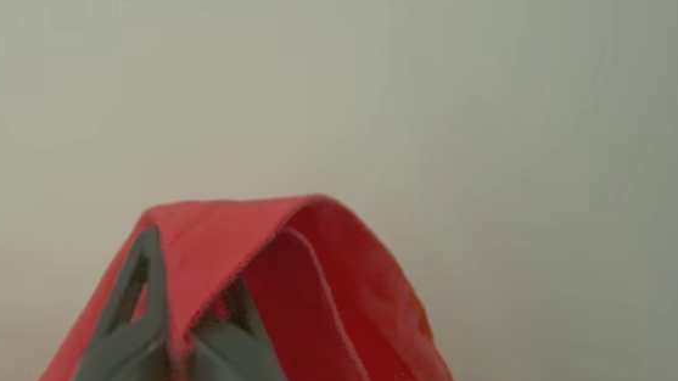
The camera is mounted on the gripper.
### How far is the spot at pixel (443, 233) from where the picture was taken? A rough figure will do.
Approximately 27 cm.

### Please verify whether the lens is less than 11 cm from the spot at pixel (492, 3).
Nope.

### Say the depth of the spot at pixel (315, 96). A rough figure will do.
Approximately 25 cm.

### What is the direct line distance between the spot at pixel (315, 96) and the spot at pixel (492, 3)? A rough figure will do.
Approximately 7 cm.

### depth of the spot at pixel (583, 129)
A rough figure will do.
Approximately 25 cm.

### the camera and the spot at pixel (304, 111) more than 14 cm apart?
Yep.

